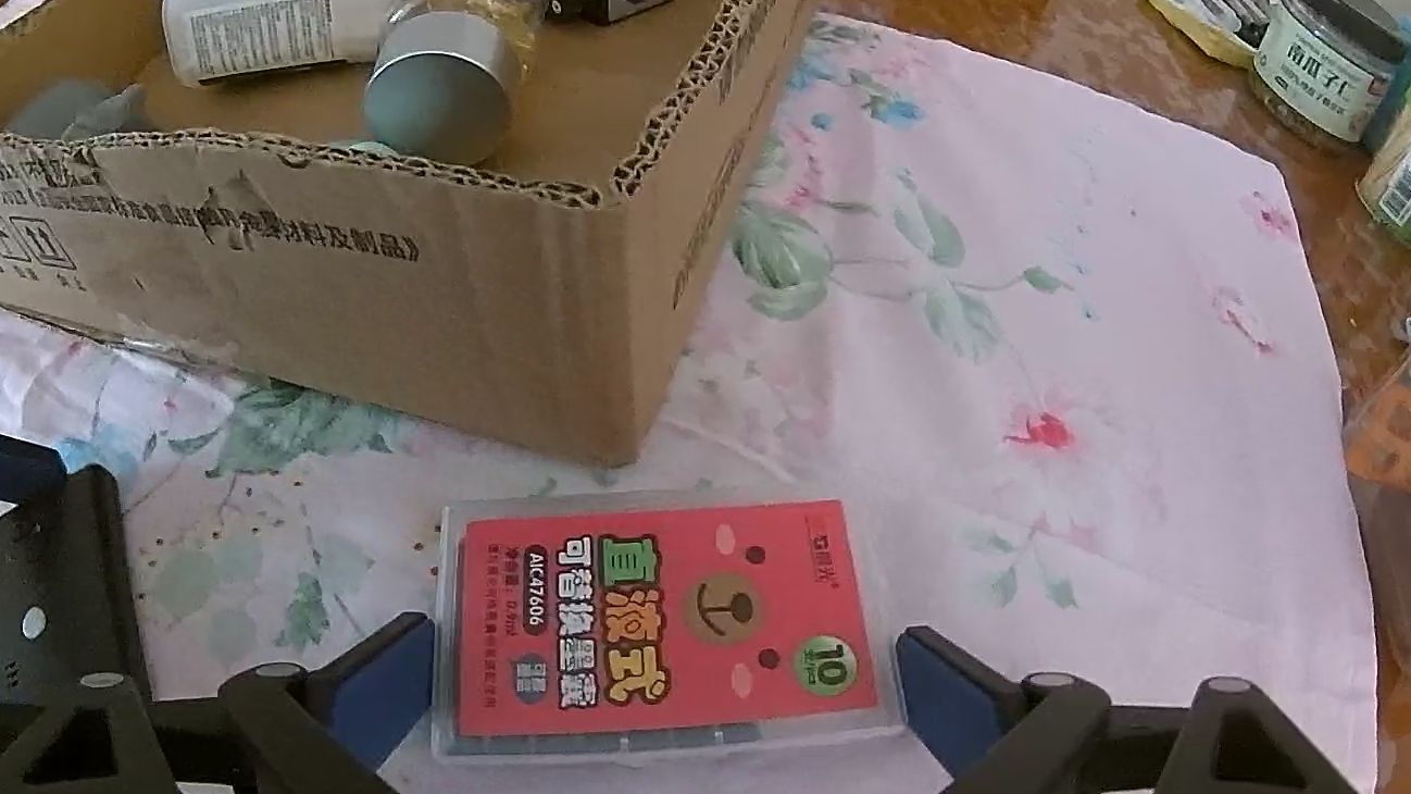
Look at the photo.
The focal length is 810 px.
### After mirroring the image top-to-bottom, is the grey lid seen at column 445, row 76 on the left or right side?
left

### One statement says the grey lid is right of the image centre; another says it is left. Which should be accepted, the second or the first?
the second

